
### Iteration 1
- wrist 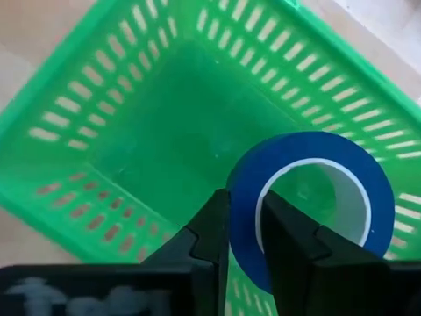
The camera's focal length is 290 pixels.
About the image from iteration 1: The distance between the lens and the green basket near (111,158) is 14.5cm.
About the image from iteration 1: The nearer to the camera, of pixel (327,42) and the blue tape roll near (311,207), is pixel (327,42).

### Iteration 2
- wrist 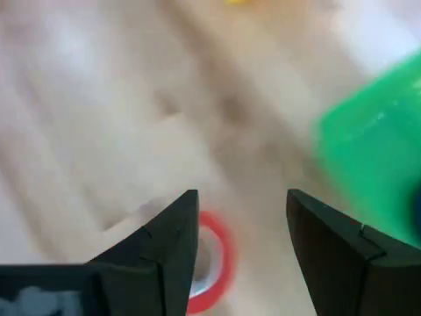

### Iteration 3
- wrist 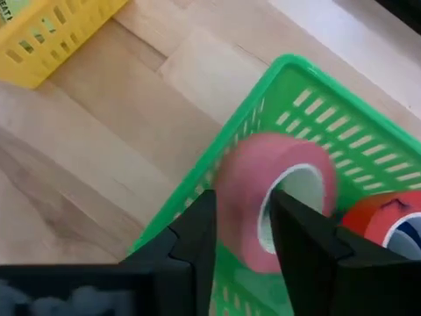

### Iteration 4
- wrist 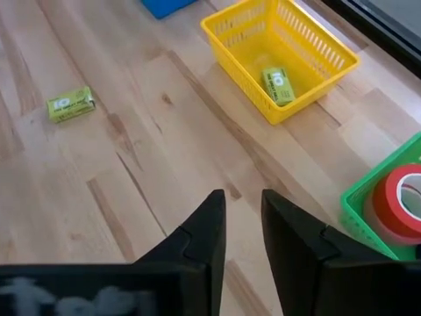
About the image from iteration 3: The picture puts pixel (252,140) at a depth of 12.2cm.
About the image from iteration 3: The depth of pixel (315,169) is 12.3cm.

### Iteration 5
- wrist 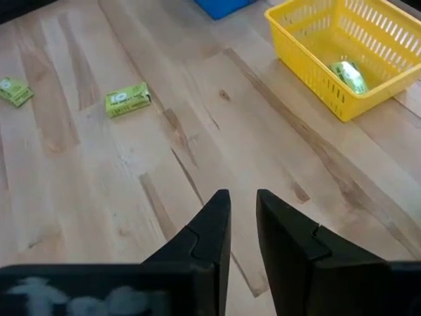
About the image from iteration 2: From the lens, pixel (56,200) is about 20.0cm away.
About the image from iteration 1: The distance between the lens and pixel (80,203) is 11.4cm.
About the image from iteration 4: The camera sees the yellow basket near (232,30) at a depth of 35.9cm.
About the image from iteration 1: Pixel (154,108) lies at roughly 14.8cm from the camera.
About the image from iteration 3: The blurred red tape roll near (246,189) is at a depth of 11.3cm.
